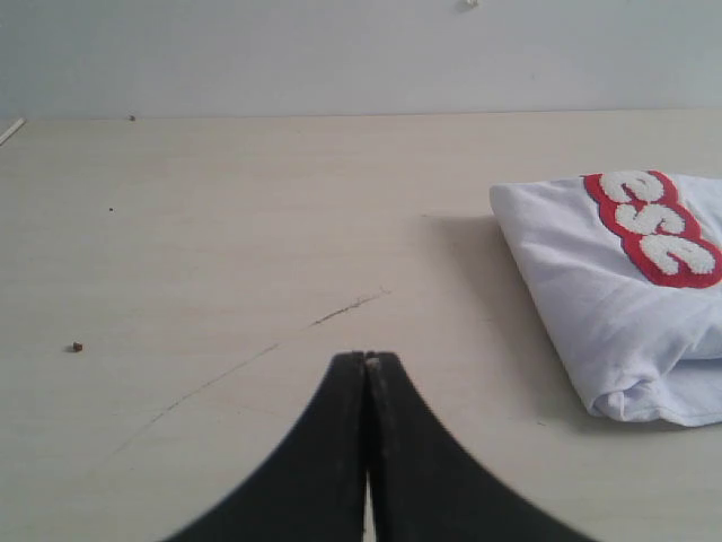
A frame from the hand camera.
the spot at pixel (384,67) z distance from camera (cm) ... 63.7
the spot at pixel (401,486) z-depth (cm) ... 7.0
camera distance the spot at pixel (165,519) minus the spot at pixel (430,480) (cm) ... 19.8
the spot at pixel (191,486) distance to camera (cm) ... 28.3
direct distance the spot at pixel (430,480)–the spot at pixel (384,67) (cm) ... 61.3
